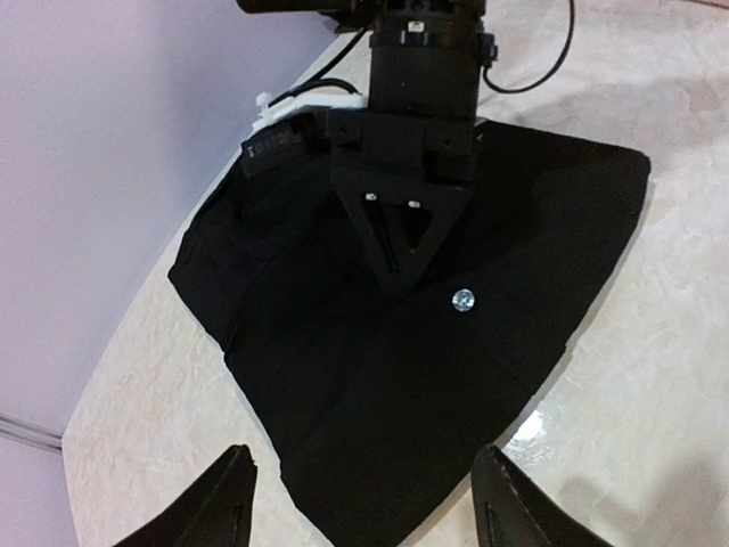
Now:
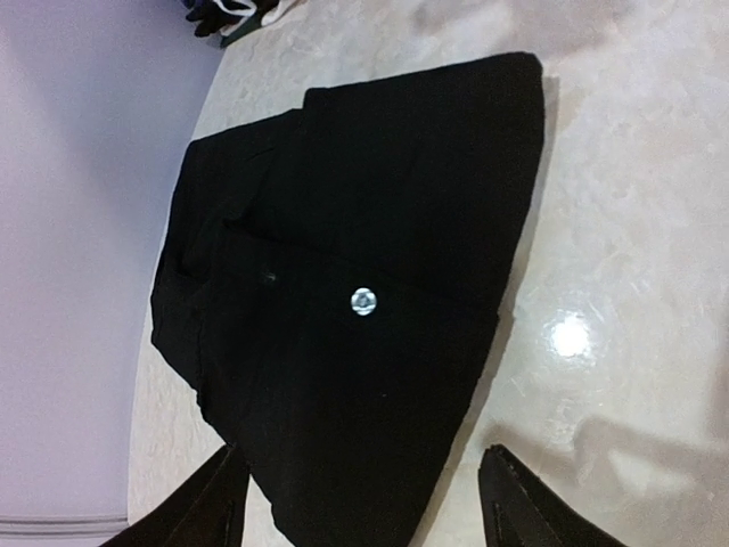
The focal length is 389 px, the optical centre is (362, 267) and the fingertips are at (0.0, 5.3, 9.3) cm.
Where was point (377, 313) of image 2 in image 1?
[471, 313]
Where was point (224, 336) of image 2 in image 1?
[288, 291]
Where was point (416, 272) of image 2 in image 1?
[514, 292]
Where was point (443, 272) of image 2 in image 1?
[536, 299]
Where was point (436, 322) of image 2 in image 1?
[520, 336]
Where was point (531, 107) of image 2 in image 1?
[634, 197]
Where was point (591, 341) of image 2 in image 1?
[631, 390]
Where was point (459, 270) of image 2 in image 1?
[549, 302]
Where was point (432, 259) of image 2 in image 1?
[530, 286]
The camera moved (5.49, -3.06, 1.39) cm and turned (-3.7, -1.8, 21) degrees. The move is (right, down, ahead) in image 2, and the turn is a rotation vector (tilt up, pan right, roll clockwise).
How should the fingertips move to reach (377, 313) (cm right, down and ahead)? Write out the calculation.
Match in image 1: (471, 313)
Lens distortion: small
Corrected for the turn = (471, 313) rotated by (3.7, 1.8, -21) degrees = (489, 244)
Shift in x = 489 − 377 = 112 px
Pixels from centre = 489 − 362 = 127 px
Depth = (focal length × move right − pixels from centre × move ahead) ÷ shift = (389 × 5.49 − 127 × 1.39) ÷ 112 = (2135.61 − 176.53) ÷ 112 = 1959.08 ÷ 112 = 17.5 cm
Right of the camera = (x − centre x) × depth ÷ focal length = (377 − 362) × 17.5 ÷ 389 = 0.7 cm
Down from the camera = (y − centre y) × depth ÷ focal length = (313 − 267) × 17.5 ÷ 389 = 2.1 cm
Offset = (right, down, depth) − fingertips = (0.7, 2.1, 17.5) − (0.0, 5.3, 9.3) = (0.7, -3.2, 8.2) cm
Is that point where the fingertips would close? no
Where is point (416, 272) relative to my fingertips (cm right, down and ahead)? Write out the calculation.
Match in image 1: (514, 292)
Lens distortion: too large to triangulate
Estimated depth ≈ 16.4 cm
Right of the camera = (x − centre x) × depth ÷ focal length = (416 − 362) × 16.4 ÷ 389 = 2.3 cm
Down from the camera = (y − centre y) × depth ÷ focal length = (272 − 267) × 16.4 ÷ 389 = 0.2 cm
Offset = (right, down, depth) − fingertips = (2.3, 0.2, 16.4) − (0.0, 5.3, 9.3) = (2.3, -5.1, 7.1) cm
Is that point where the fingertips would close? no
